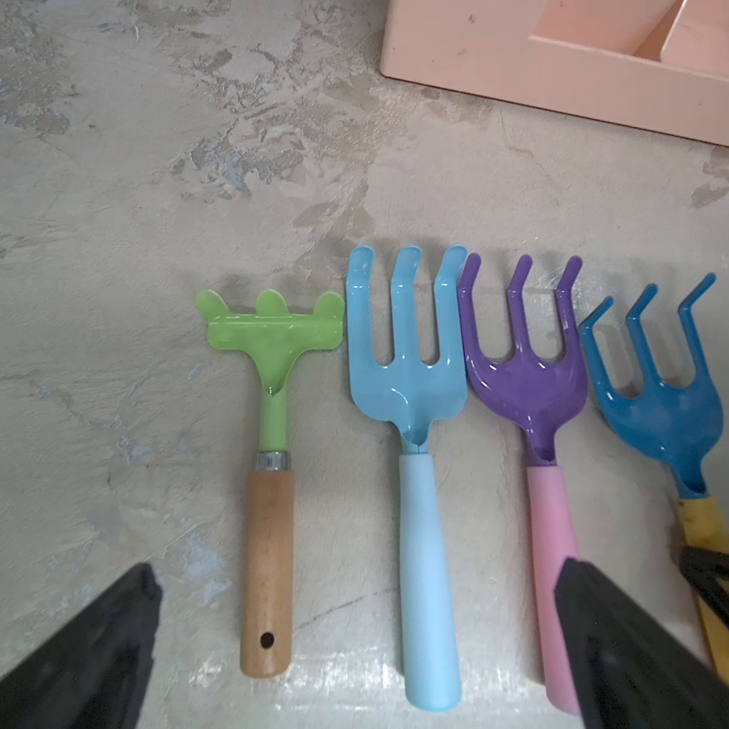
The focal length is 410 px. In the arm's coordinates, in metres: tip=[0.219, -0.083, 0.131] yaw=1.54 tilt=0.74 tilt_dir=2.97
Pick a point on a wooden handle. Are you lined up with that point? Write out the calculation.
Wooden handle: at (270, 479)
Spot straight below the gripper: (336, 525)
Error right in the image: about -0.033 m
Error up in the image: about 0.021 m
Image right, in the arm's axes = (cos(yaw), sin(yaw)) = (cos(1.54), sin(1.54)) = (0.031, 1.000)
Image up, in the arm's axes = (-sin(yaw), cos(yaw)) = (-1.000, 0.031)
Move = error right * image right + error up * image up = -0.033 * (0.031, 1.000) + 0.021 * (-1.000, 0.031) = (-0.022, -0.032) m
Target = tip + move = (0.219, -0.083) + (-0.022, -0.032) = (0.197, -0.115) m
Distance to move = sqrt((-0.022)^2 + (-0.032)^2) = 0.039 m
Lined up (within 0.02 m)? 0.039 >= 0.02, so no
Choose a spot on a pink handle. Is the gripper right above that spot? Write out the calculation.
Pink handle: at (552, 547)
Spot straight below the gripper: (336, 525)
Error right in the image: about 0.104 m
Error up in the image: about -0.010 m
Image right, in the arm's axes = (cos(yaw), sin(yaw)) = (cos(1.54), sin(1.54)) = (0.031, 1.000)
Image up, in the arm's axes = (-sin(yaw), cos(yaw)) = (-1.000, 0.031)
Move = error right * image right + error up * image up = 0.104 * (0.031, 1.000) + (-0.010) * (-1.000, 0.031) = (0.013, 0.104) m
Target = tip + move = (0.219, -0.083) + (0.013, 0.104) = (0.232, 0.021) m
Distance to move = sqrt(0.013^2 + 0.104^2) = 0.105 m
Lined up (within 0.02 m)? 0.105 >= 0.02, so no
